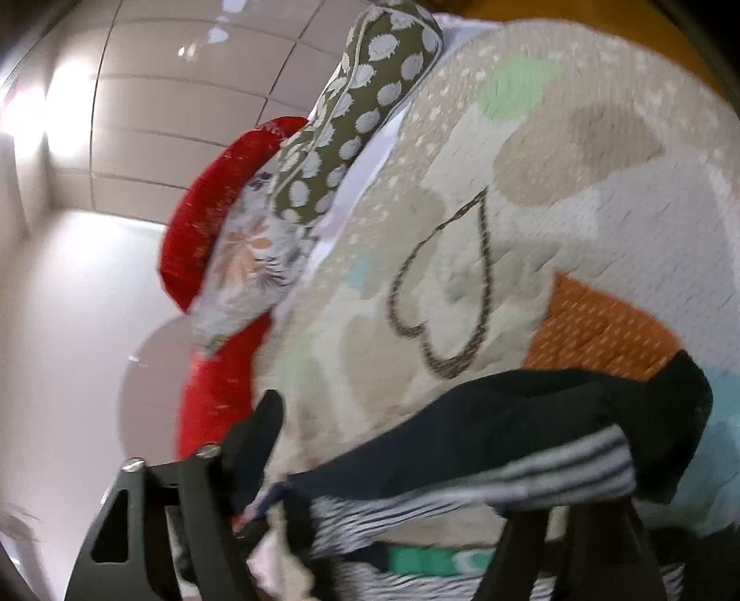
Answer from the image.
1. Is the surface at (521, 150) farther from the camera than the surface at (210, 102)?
Nope
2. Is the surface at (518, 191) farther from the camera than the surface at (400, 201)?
Nope
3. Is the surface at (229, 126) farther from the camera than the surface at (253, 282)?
Yep
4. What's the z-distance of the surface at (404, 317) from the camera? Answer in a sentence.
The surface at (404, 317) lies at roughly 224 millimetres from the camera.
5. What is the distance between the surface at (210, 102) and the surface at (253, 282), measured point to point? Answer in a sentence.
The surface at (210, 102) and the surface at (253, 282) sit about 1624 millimetres from each other.
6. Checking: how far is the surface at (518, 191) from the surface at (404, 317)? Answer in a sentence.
From the surface at (518, 191) to the surface at (404, 317) it is 128 millimetres.
